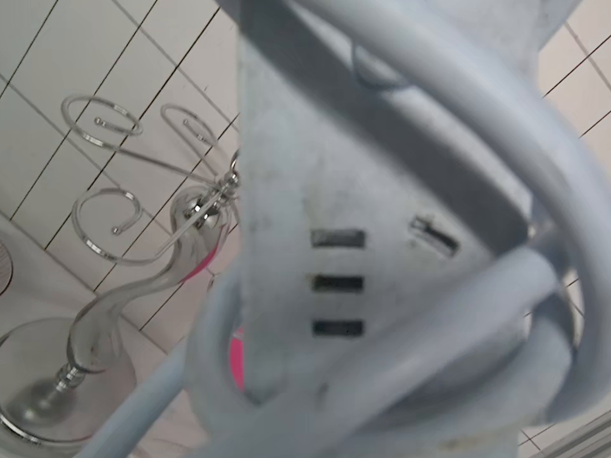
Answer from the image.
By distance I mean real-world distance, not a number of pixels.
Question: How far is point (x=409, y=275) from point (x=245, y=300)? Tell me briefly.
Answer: It's about 2.7 cm.

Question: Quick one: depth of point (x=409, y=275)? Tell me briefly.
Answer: Looks like 6.8 cm.

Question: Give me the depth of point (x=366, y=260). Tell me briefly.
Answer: Its depth is about 7.0 cm.

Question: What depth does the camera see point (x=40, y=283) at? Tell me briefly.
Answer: It's 57.8 cm away.

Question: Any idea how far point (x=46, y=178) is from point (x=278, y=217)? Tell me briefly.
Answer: They're about 60.1 cm apart.

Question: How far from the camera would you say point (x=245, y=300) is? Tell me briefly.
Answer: Roughly 7.3 cm from the viewpoint.

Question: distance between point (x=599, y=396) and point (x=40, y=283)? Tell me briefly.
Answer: Close to 63.1 cm.

